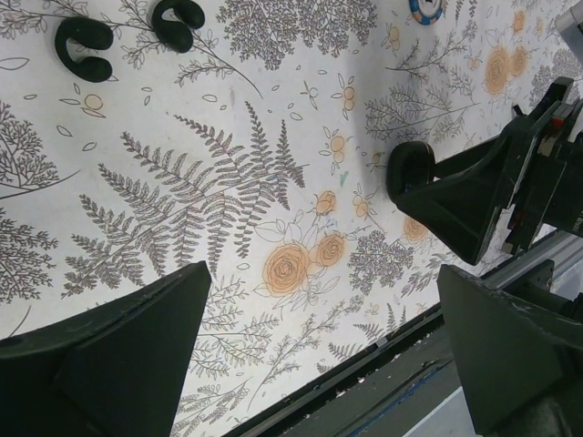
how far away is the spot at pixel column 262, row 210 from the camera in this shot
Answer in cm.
The spot at pixel column 262, row 210 sits about 26.5 cm away.
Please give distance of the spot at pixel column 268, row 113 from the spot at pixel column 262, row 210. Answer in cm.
They're about 6.3 cm apart.
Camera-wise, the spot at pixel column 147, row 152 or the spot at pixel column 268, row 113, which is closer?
The closer one is the spot at pixel column 147, row 152.
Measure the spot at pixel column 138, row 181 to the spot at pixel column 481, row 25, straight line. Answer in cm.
Around 32.4 cm, point to point.
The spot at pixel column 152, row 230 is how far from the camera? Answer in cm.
22.8 cm.
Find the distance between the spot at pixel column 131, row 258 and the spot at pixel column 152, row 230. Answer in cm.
1.9 cm
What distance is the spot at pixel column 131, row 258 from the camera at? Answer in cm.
The camera is 22.5 cm from the spot at pixel column 131, row 258.
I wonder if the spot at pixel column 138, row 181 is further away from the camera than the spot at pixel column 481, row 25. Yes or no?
no
